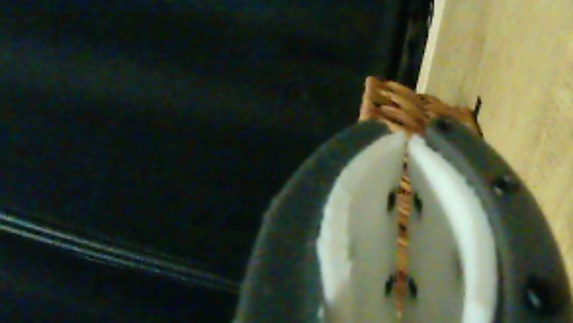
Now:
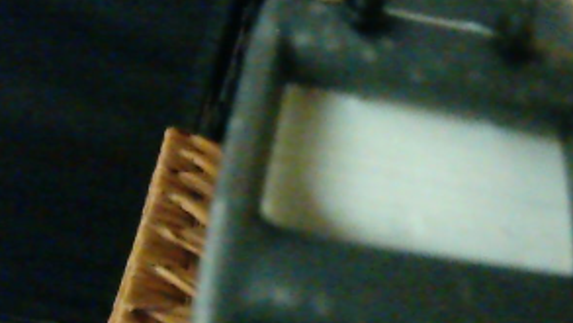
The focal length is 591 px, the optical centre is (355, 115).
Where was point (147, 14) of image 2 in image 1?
[325, 2]
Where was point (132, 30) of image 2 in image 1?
[313, 19]
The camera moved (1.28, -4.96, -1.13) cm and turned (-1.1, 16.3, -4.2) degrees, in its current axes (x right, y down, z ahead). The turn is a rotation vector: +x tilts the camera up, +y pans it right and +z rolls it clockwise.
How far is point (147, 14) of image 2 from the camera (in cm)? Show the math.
In image 1: (325, 2)
Lens distortion: small
Corrected for the turn = (325, 2) rotated by (1.1, -16.3, 4.2) degrees = (158, -25)
Parallax in y = -25 - 14 = -39 px
Pixels from centre = -25 - 115 = -140 px
Depth = (focal length * move down - pixels from centre * move ahead) / parallax = (591 * (-4.96) - (-140) * (-1.13)) / (-39) = (-2931.36 - 158.2) / (-39) = -3089.56 / (-39) = 79.2 cm
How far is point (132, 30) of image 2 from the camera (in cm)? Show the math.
In image 1: (313, 19)
Lens distortion: small
Corrected for the turn = (313, 19) rotated by (1.1, -16.3, 4.2) degrees = (144, -9)
Parallax in y = -9 - 30 = -39 px
Pixels from centre = -9 - 115 = -124 px
Depth = (focal length * move down - pixels from centre * move ahead) / parallax = (591 * (-4.96) - (-124) * (-1.13)) / (-39) = (-2931.36 - 140.12) / (-39) = -3071.48 / (-39) = 78.8 cm
